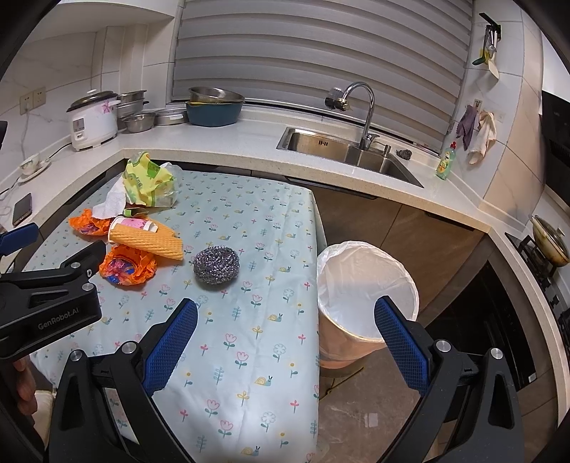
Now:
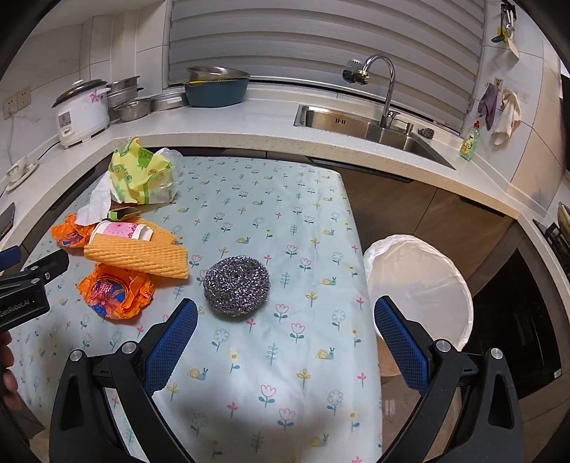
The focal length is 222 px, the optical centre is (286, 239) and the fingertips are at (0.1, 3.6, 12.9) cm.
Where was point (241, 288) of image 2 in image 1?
[218, 264]
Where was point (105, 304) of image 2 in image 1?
[118, 275]
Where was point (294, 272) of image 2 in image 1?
[259, 261]
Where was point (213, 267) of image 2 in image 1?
[201, 252]
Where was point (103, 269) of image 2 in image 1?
[118, 251]
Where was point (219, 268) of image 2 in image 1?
[205, 252]
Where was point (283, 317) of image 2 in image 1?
[247, 290]
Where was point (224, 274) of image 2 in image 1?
[208, 256]
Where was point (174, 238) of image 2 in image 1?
[173, 233]
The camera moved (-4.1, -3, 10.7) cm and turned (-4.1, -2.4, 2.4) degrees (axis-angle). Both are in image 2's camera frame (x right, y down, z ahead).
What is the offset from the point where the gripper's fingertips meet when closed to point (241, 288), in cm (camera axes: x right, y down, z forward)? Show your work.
In image 1: (218, 264)
Lens distortion: small
Without the rotation = (218, 264) rotated by (4.1, 2.4, -2.4) degrees = (229, 250)
Shift in y = 250 - 288 = -38 px
Pixels from centre = 250 - 239 = 11 px
Depth = (focal length * move down - pixels from centre * move ahead) / shift = (222 * (-3) - 11 * 10.7) / (-38) = (-666 - 117.7) / (-38) = -783.7 / (-38) = 20.6 cm
Right of the camera ≈ -4.3 cm
Down from the camera ≈ 4.7 cm
From the fingertips = (right, down, depth) - fingertips = (-4.3, 4.7, 20.6) - (0.1, 3.6, 12.9) = (-4.4, 1.1, 7.7) cm
Between the fingers? no
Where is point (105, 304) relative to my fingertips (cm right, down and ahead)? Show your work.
In image 1: (118, 275)
Lens distortion: too large to triangulate
Depth by eye ≈ 20.1 cm
Right of the camera ≈ -22.8 cm
Down from the camera ≈ 8.2 cm
From the fingertips = (right, down, depth) - fingertips = (-22.8, 8.2, 20.1) - (0.1, 3.6, 12.9) = (-22.9, 4.6, 7.2) cm
Between the fingers? no
